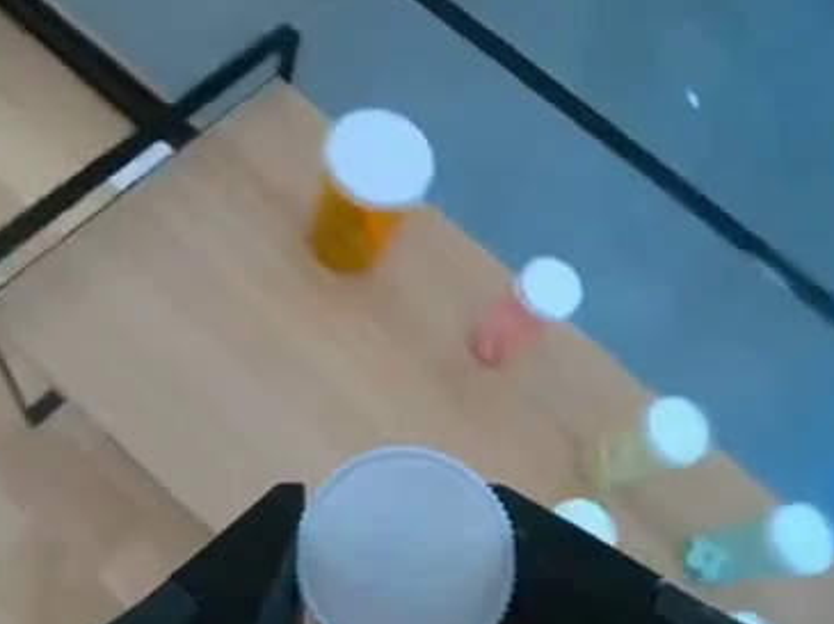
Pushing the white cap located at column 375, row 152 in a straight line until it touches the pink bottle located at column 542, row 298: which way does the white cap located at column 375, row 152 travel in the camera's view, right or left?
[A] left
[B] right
B
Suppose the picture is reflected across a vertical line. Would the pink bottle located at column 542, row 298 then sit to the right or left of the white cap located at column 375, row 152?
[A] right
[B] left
B
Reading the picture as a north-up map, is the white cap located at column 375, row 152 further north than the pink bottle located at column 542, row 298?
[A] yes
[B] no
A
